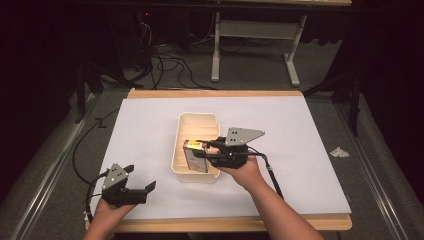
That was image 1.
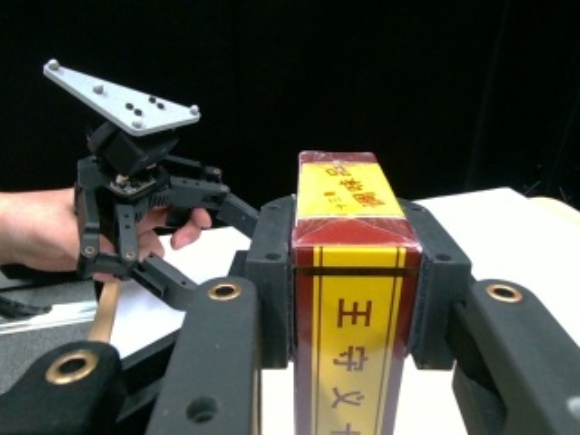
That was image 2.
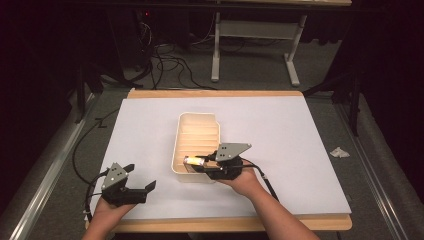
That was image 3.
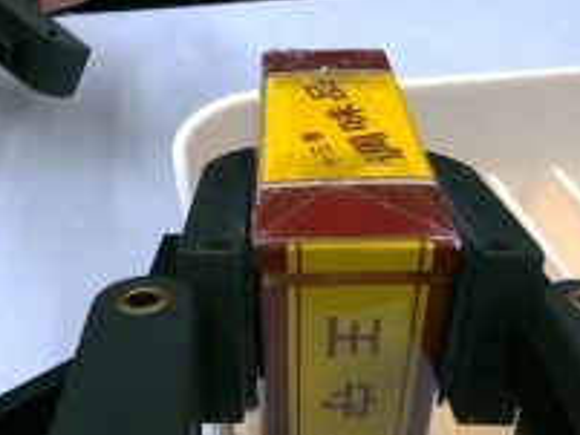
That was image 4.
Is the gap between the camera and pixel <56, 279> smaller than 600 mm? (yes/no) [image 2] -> no
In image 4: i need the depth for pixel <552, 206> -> I'd say 191 mm.
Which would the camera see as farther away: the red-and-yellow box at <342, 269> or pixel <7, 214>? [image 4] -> Pixel <7, 214> is deeper.
